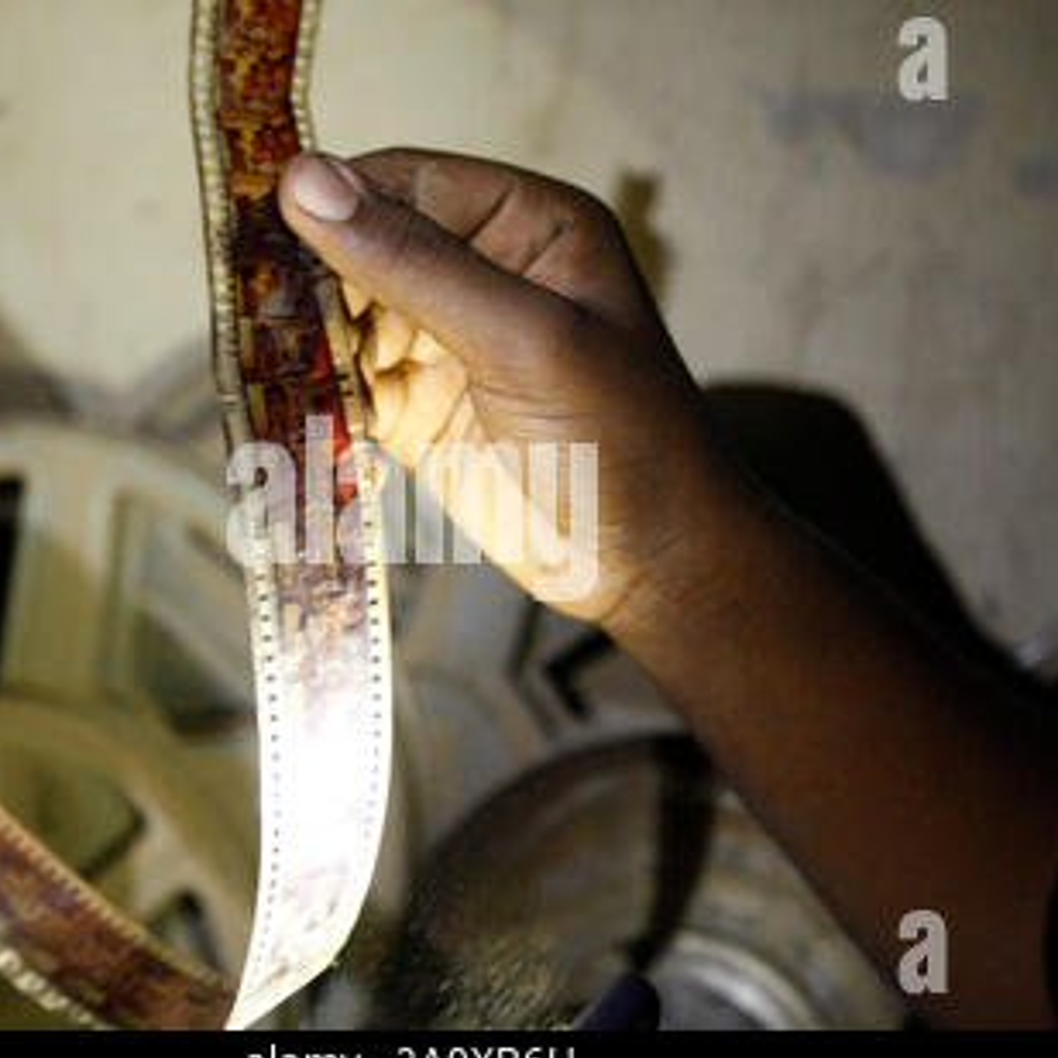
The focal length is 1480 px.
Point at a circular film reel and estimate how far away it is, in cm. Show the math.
Pixel: (626, 905)
Opposite edges: (420, 891), (846, 939)
Size in the image = √((846 - 420)² + (939 - 891)²) = 429 px
Real size ≈ 29.0 cm
Distance = focal length · real size / size in the image = 1480 · 29.0 / 429 = 100.0 cm
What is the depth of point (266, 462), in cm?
68.4
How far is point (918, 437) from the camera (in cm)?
99.5
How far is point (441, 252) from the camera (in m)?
0.652
